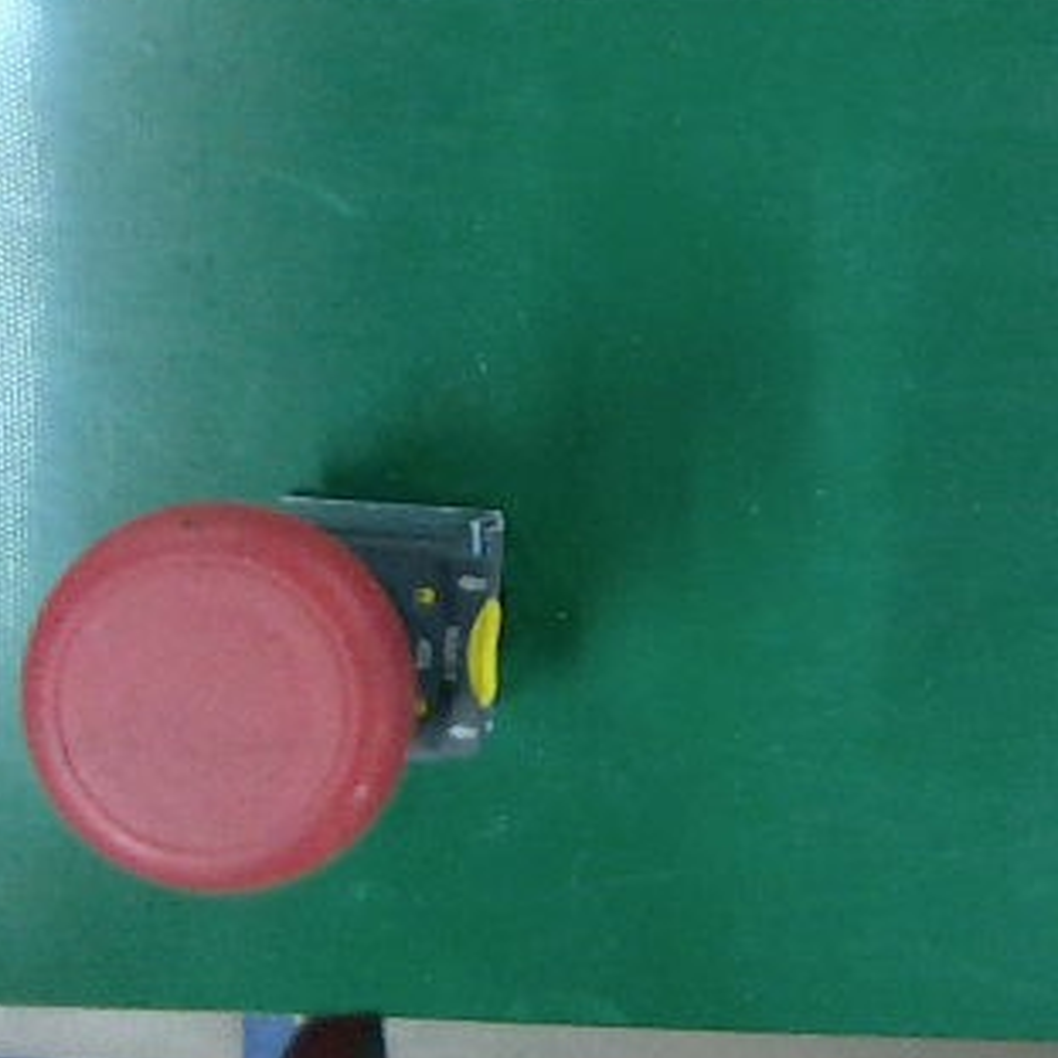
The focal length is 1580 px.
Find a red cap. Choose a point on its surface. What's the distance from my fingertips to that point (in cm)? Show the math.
Where the fingertips would meet: at (858, 1036), depth ~ 16.0 cm
Red cap: at (216, 668), depth ~ 15.7 cm
Forward = object depth - fingertip depth = 15.7 - 16.0 = -0.3 cm
Right of the fingertips ~ -6.4 cm
Down from the fingertips ~ -3.8 cm
Distance = sqrt(forward**2 + right**2 + down**2) = sqrt((-0.3)**2 + (-6.4)**2 + (-3.8)**2) = 7.4 cm
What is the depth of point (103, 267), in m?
0.223
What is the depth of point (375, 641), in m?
0.159
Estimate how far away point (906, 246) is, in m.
0.220
